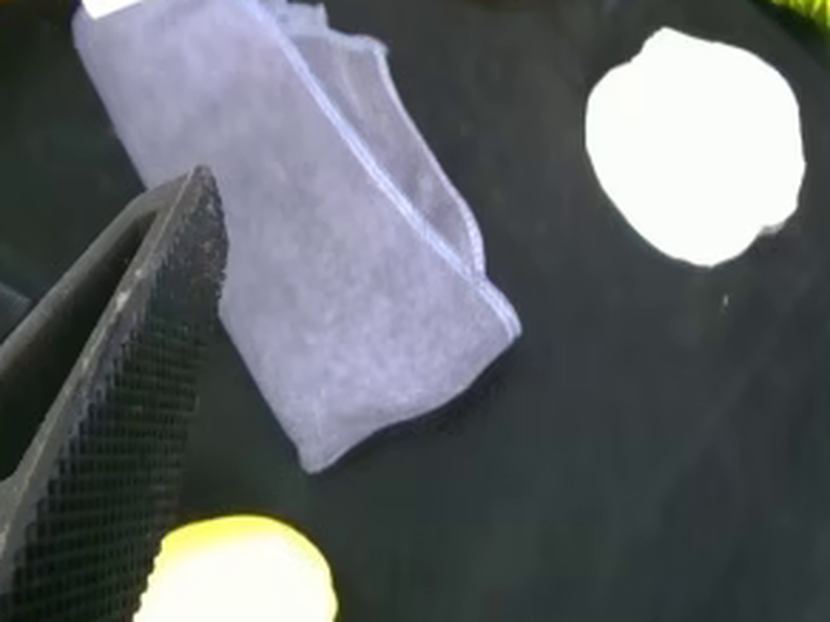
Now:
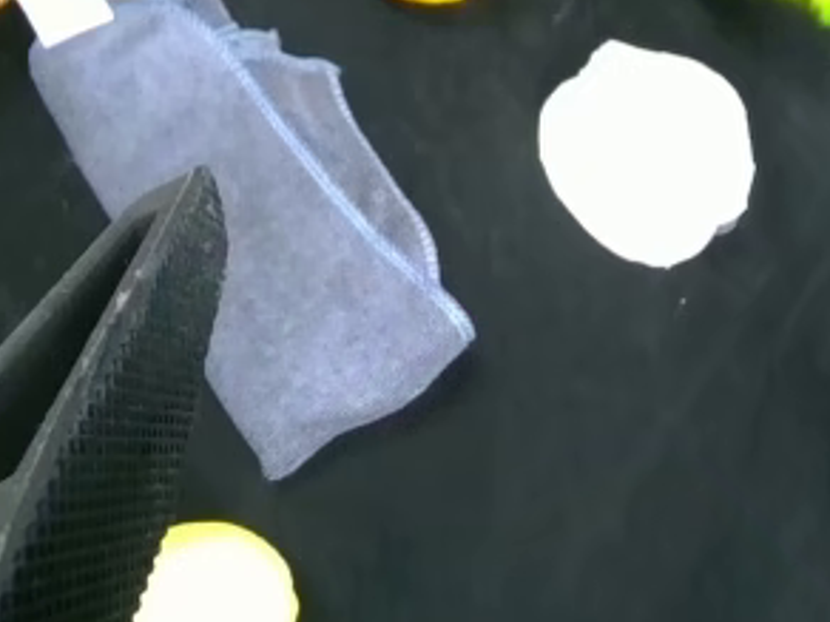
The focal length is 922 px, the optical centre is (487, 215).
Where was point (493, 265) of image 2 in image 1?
[538, 258]
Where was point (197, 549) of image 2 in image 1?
[231, 544]
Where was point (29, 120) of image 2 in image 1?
[71, 90]
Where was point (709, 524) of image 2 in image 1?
[745, 530]
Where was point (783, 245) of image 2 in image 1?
[827, 247]
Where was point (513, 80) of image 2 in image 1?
[561, 67]
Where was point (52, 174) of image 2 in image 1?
[94, 148]
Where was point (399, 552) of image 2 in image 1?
[435, 550]
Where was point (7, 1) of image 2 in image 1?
out of view
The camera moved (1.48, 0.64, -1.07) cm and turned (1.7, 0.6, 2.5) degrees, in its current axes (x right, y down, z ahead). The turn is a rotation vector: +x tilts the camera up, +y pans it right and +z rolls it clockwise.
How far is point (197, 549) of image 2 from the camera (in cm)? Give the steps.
In image 1: (231, 544)
Lens distortion: small
Without the rotation = (231, 544) rotated by (-1.7, -0.6, -2.5) degrees = (233, 587)
Shift in y = 587 - 549 = 38 px
Pixels from centre = 587 - 215 = 372 px
Depth = (focal length · move down - pixels from centre · move ahead) / shift = (922 · 0.64 - 372 · (-1.07)) / 38 = (590.08 - (-398.04)) / 38 = 988.12 / 38 = 26.0 cm
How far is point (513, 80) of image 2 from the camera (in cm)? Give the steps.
In image 1: (561, 67)
Lens distortion: small
Without the rotation = (561, 67) rotated by (-1.7, -0.6, -2.5) degrees = (545, 92)
Shift in x = 545 - 513 = 32 px
Pixels from centre = 545 - 487 = 58 px
Depth = (focal length · move right - pixels from centre · move ahead) / shift = (922 · 1.48 - 58 · (-1.07)) / 32 = (1364.56 - (-62.06)) / 32 = 1426.62 / 32 = 44.6 cm
